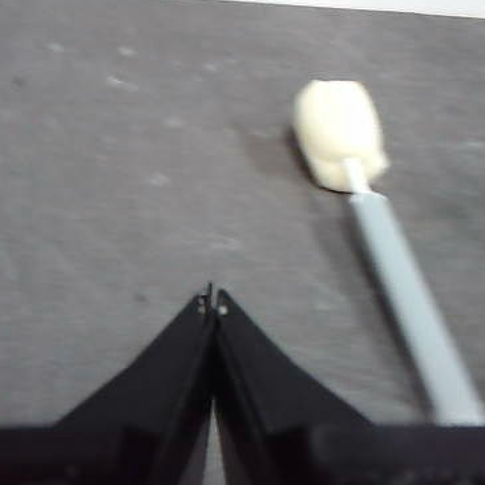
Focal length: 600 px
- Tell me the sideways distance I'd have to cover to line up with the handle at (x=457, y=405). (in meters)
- It comes to 0.103 meters right.
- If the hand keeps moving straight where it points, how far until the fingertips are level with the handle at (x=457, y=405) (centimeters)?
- 9.2 centimeters ahead.
